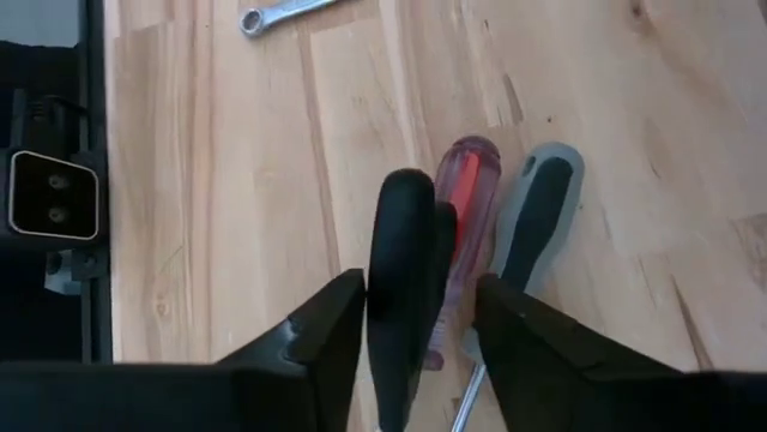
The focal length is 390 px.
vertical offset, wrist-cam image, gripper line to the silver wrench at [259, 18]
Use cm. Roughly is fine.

In the end effector frame, the vertical misalignment between the approach axis and the silver wrench at [259, 18] is 9 centimeters up.

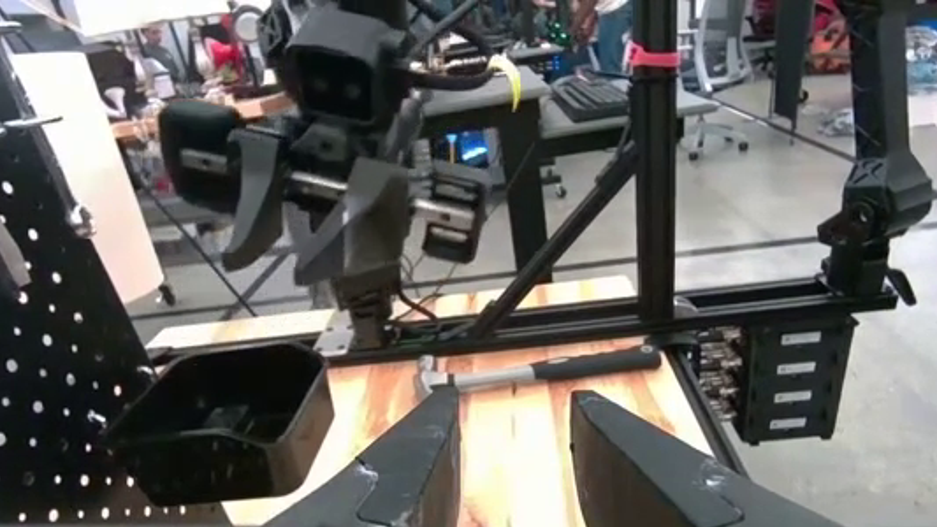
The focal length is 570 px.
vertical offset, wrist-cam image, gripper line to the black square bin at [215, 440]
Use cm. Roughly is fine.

In the end effector frame, the vertical misalignment between the approach axis and the black square bin at [215, 440] is 11 centimeters down.

